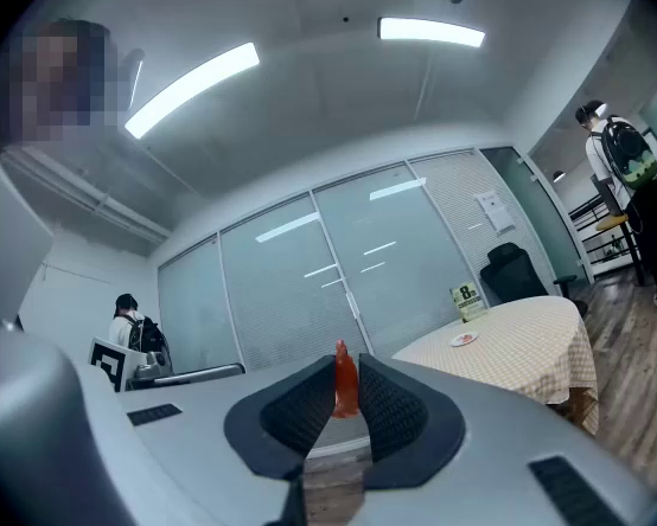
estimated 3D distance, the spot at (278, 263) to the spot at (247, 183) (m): 1.1
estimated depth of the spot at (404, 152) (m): 1.8
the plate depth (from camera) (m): 0.7
